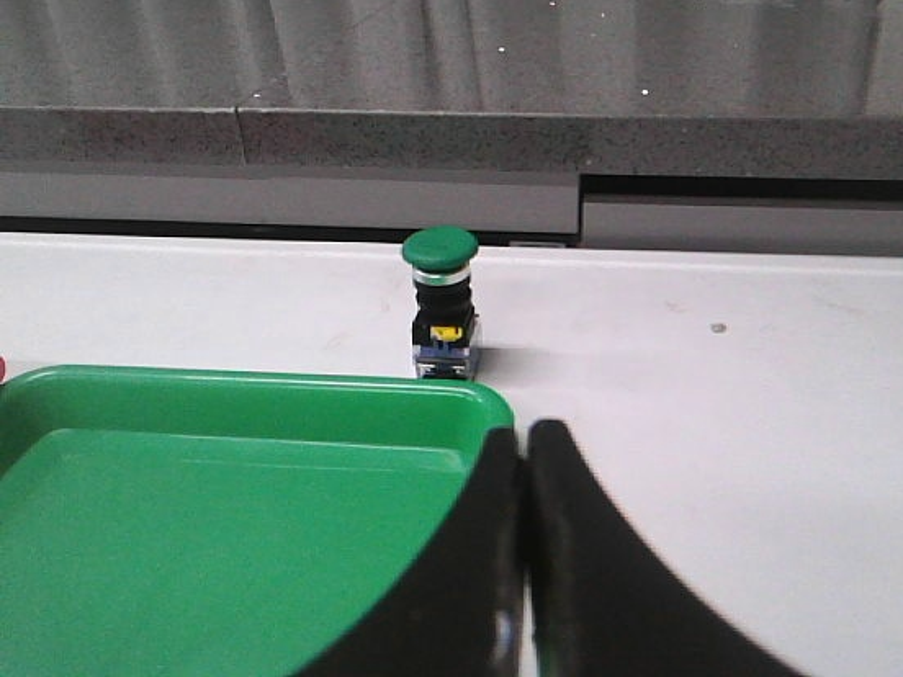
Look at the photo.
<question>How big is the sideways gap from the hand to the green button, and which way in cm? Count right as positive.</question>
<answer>-4</answer>
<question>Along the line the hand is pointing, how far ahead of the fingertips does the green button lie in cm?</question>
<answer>27</answer>
